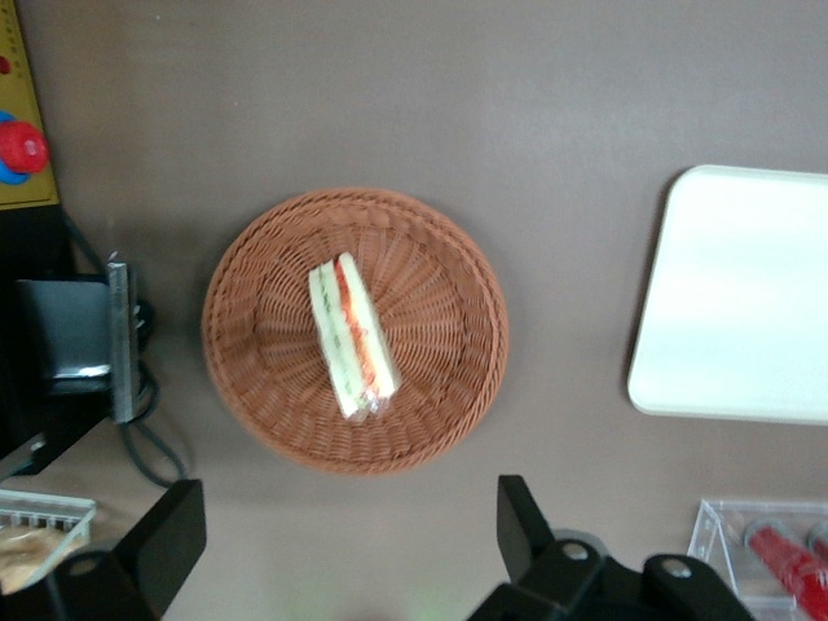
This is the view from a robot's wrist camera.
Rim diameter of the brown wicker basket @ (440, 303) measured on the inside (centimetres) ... 27.3
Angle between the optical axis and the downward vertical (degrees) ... 16
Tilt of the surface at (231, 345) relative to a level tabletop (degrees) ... 60
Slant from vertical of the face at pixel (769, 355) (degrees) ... 90
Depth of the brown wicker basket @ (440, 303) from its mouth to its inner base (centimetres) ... 4.3
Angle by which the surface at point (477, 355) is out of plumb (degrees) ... 29
